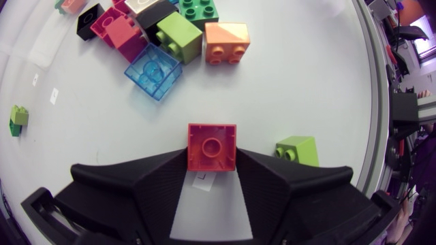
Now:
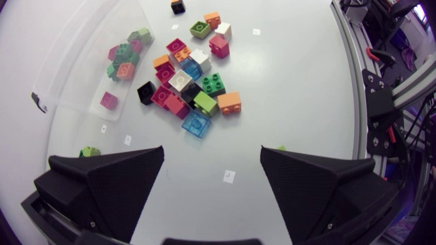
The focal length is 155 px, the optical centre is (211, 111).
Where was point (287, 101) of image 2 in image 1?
[308, 68]
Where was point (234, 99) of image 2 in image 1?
[236, 33]
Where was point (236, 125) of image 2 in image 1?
[227, 86]
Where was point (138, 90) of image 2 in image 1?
[80, 17]
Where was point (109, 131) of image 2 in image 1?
[39, 83]
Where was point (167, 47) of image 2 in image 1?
out of view
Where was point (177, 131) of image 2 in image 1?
[120, 84]
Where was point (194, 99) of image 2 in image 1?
[159, 24]
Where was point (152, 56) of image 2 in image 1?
out of view
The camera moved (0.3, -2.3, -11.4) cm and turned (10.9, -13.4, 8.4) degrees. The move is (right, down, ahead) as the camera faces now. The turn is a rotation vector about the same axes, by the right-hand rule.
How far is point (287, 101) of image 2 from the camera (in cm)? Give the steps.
In image 1: (308, 68)
Lens distortion: too large to triangulate
Depth by eye ≈ 23.4 cm
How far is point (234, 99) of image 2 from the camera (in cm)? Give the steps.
In image 1: (236, 33)
Lens distortion: too large to triangulate
Depth by eye ≈ 21.8 cm
